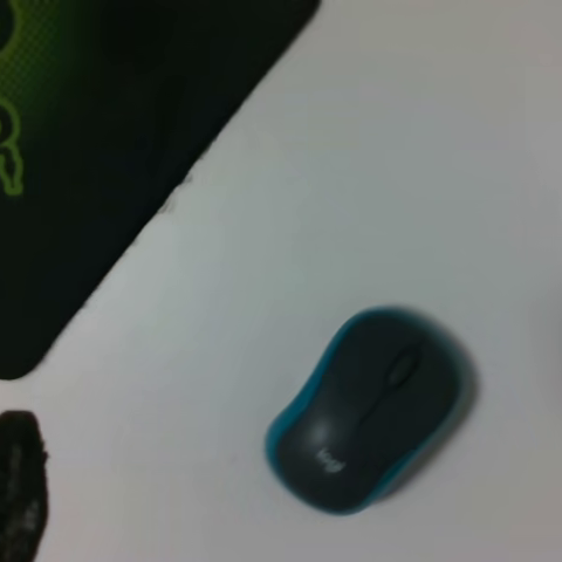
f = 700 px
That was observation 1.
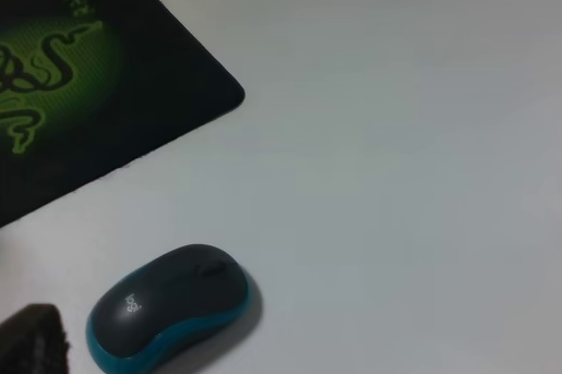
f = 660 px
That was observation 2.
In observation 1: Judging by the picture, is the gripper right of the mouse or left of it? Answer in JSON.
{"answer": "left"}
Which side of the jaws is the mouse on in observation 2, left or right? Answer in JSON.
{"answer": "left"}
